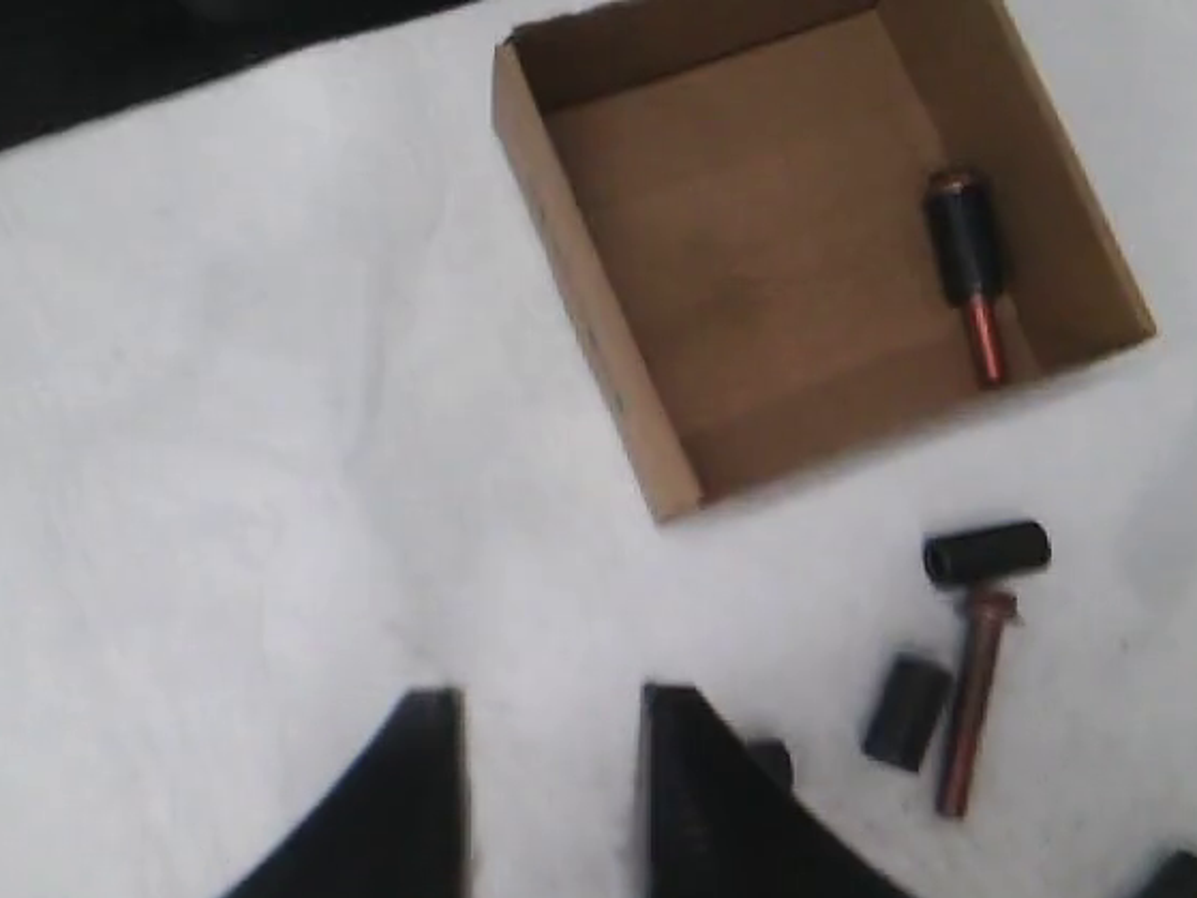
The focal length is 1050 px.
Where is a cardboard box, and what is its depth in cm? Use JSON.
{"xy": [754, 236], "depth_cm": 35.8}
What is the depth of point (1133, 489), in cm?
35.3
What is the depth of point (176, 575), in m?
0.33
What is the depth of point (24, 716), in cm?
32.4
